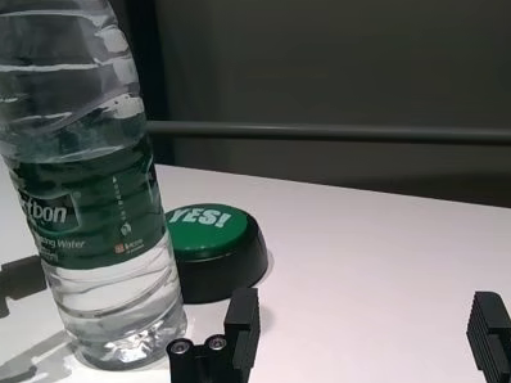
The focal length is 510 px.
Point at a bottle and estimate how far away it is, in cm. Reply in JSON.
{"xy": [53, 63], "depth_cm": 19.6}
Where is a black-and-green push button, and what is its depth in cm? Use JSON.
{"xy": [218, 246], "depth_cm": 32.9}
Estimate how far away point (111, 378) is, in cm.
27.8
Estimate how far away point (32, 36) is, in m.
0.190
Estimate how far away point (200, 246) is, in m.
0.326
